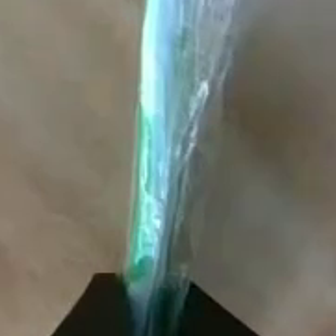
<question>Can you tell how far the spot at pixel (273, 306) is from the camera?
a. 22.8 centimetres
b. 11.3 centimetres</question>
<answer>b. 11.3 centimetres</answer>
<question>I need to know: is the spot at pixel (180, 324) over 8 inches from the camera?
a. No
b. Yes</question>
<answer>a. No</answer>
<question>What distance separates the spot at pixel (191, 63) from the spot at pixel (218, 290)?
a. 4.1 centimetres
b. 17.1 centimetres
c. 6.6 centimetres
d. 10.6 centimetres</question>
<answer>a. 4.1 centimetres</answer>
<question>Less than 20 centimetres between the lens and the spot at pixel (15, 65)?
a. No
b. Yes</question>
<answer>b. Yes</answer>
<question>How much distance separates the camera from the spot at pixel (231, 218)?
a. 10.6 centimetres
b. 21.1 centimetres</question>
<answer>a. 10.6 centimetres</answer>
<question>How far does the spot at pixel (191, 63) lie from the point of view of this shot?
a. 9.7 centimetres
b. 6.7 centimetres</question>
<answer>a. 9.7 centimetres</answer>
